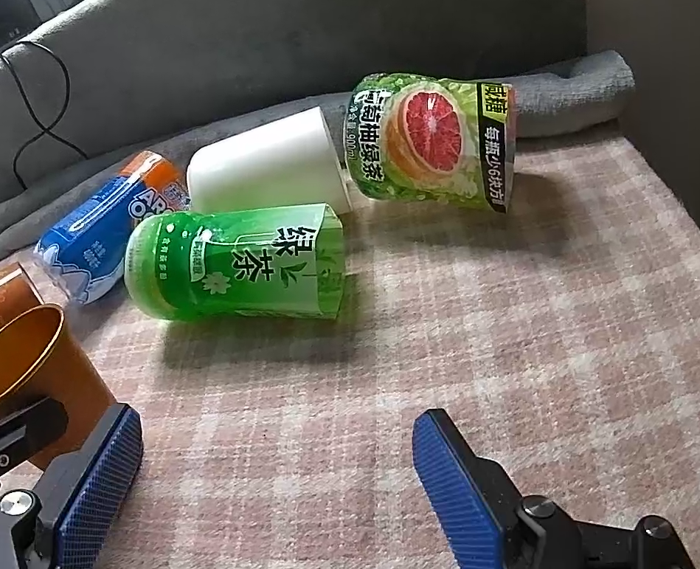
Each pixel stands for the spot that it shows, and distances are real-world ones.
**Question:** Could you work out the distance between the spot at column 618, row 283 and the spot at column 347, row 403? Reply in plain English.
**Answer:** It comes to 161 millimeters.

**Question:** What's the spatial distance between the spot at column 481, row 259 and the spot at column 275, row 378? Reply in plain English.
**Answer:** Around 133 millimeters.

**Question:** In this photo, does the spot at column 455, row 99 lie less than 600 millimeters from the point the shot was taken from?
**Answer:** Yep

**Question:** Now find how far the spot at column 455, row 99 is from the spot at column 337, row 51. Reply in plain English.
**Answer:** Just about 148 millimeters.

**Question:** Distance from camera: which is greater, the spot at column 50, row 94 or the spot at column 618, row 283? Reply in plain English.
**Answer:** The spot at column 50, row 94 lies farther out.

**Question:** checking depth order, the spot at column 337, row 51 or the spot at column 275, row 378 nearer the camera? Reply in plain English.
**Answer:** Going with the spot at column 275, row 378.

**Question:** Range to the spot at column 481, row 259? Reply in plain English.
**Answer:** It's 255 millimeters away.

